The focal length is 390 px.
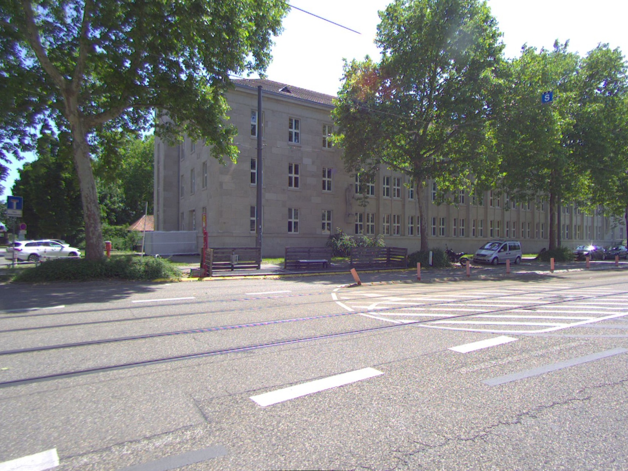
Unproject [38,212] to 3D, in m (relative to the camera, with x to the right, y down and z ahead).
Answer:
(-30.91, -2.42, 43.05)

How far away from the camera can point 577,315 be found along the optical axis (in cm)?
747

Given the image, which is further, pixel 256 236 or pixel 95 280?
pixel 256 236

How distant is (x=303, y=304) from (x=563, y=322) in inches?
194

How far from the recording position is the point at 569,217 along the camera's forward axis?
56.0 metres

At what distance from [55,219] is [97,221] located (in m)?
35.5

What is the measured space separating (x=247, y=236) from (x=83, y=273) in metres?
14.9

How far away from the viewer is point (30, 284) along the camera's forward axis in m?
13.1

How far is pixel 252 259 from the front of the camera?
65.1 ft

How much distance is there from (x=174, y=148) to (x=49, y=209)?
16840 millimetres

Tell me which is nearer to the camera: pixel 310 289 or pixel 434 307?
pixel 434 307

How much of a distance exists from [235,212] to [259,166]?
13.3 ft

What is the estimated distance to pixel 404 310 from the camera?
7976mm

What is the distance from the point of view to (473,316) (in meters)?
7.20

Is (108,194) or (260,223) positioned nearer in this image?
(260,223)

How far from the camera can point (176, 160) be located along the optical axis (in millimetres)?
38045

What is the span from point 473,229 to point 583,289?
34168 millimetres

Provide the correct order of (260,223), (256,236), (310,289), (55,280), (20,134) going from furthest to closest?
(260,223)
(256,236)
(20,134)
(55,280)
(310,289)

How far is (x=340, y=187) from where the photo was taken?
33854 millimetres

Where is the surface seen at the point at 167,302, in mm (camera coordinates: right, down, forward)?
(-3375, 1468, 8815)

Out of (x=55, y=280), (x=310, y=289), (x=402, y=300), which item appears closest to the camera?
(x=402, y=300)

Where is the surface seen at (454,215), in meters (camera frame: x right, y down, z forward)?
(15.41, -2.09, 42.71)

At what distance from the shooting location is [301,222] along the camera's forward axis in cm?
3164
